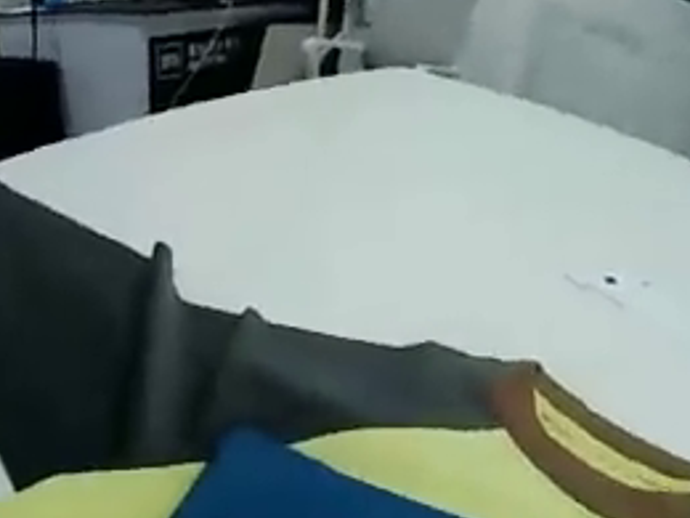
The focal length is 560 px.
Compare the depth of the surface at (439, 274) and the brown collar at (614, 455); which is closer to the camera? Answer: the brown collar at (614, 455)
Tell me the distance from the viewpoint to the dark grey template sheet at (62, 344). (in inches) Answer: roughly 9.0 inches
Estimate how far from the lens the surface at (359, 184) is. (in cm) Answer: roughly 44.5 centimetres
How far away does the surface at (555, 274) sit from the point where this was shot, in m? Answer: roughly 0.356 metres
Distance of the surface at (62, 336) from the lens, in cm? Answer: roughly 23.5 centimetres
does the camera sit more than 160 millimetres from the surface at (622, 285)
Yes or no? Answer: yes
